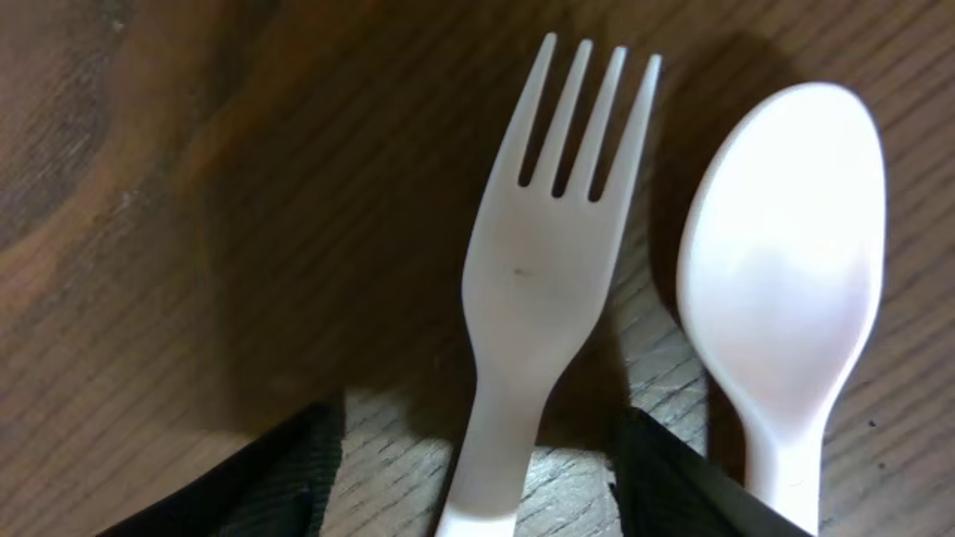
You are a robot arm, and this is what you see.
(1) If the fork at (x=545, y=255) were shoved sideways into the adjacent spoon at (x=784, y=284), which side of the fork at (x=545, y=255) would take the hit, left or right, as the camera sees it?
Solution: right
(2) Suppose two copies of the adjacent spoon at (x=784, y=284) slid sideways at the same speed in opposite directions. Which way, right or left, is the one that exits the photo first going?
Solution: right
